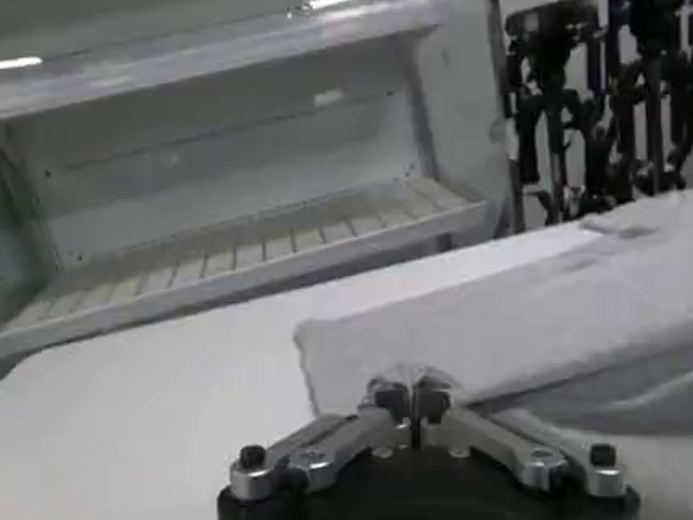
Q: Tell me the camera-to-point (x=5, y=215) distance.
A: 1140mm
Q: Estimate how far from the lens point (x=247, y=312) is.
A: 585mm
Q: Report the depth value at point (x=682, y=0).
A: 1104mm
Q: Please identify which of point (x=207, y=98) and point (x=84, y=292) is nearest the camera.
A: point (x=84, y=292)
